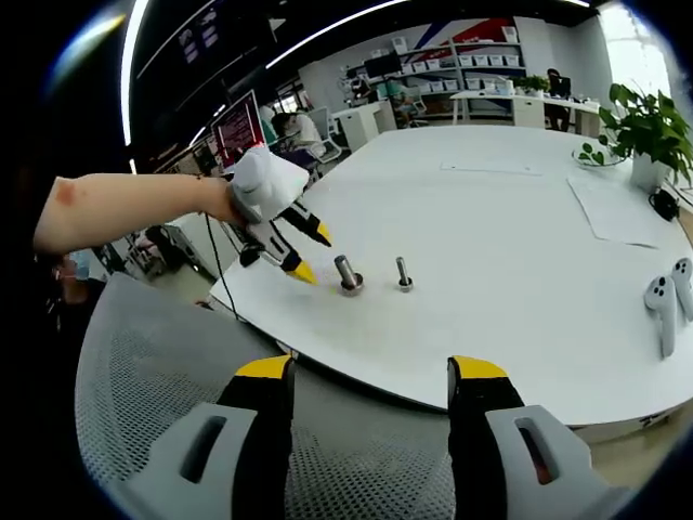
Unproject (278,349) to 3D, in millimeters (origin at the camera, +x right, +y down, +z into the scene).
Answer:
(-138, 149, 341)

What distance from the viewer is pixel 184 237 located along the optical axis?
184.3 centimetres

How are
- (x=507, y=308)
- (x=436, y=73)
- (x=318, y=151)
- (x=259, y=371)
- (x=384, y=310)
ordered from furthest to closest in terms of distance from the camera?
1. (x=436, y=73)
2. (x=318, y=151)
3. (x=384, y=310)
4. (x=507, y=308)
5. (x=259, y=371)

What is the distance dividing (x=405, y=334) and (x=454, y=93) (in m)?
5.820

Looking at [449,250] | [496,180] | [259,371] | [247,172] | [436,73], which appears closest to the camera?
[259,371]

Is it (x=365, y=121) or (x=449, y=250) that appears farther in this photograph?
(x=365, y=121)

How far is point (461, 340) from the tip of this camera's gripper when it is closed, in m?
0.169

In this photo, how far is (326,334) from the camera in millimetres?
319

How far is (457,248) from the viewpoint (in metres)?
0.361

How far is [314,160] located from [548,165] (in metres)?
2.282

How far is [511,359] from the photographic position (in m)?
0.205

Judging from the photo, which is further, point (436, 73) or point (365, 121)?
point (436, 73)

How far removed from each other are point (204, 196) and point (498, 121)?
5036 mm

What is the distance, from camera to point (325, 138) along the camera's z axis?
2.428 metres

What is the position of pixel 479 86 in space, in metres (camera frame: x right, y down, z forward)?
(2.655, -3.925, 3.551)

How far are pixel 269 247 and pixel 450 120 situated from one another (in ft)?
17.249

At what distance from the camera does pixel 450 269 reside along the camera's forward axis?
1.099 feet

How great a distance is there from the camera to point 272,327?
0.360 m

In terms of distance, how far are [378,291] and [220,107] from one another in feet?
19.721

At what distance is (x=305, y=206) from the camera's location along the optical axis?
685 millimetres

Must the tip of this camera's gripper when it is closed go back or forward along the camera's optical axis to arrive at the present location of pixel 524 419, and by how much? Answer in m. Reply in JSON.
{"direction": "back", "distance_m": 0.082}

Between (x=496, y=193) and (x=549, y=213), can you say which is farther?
(x=496, y=193)

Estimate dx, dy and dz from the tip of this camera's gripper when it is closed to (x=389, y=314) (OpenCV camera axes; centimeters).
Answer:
(2.7, 2.2, 18.4)

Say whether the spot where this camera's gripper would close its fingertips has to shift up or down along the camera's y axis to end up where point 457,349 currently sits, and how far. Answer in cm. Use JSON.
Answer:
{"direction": "down", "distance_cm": 5.3}

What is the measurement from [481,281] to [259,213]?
0.304 m

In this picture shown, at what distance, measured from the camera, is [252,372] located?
86mm

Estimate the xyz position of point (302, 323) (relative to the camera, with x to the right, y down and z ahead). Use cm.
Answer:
(-9.5, 10.3, 34.7)
